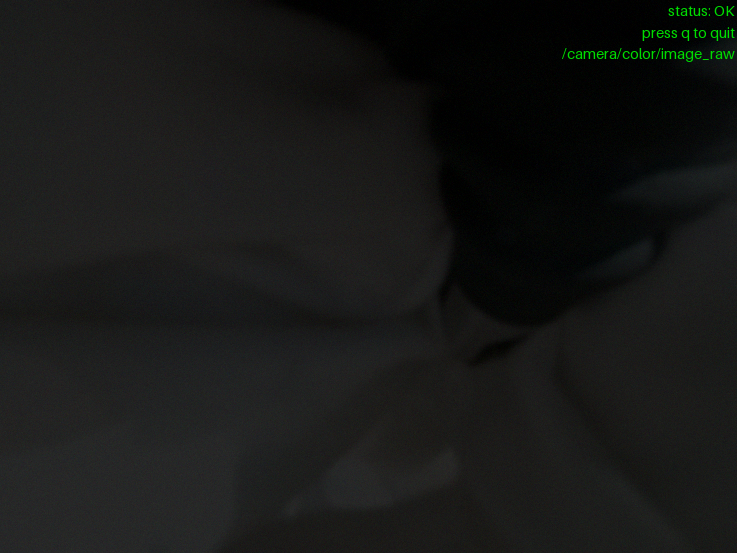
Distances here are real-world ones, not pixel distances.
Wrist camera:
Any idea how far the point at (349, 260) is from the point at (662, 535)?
roughly 3.1 inches
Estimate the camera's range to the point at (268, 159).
roughly 2.5 inches
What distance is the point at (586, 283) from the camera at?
roughly 2.5 inches
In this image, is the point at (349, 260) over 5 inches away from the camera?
no
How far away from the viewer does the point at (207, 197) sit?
roughly 2.6 inches
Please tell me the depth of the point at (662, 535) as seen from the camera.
roughly 2.7 inches
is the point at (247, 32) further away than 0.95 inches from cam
yes
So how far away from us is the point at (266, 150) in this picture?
roughly 2.5 inches
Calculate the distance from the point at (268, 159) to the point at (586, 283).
roughly 2.3 inches
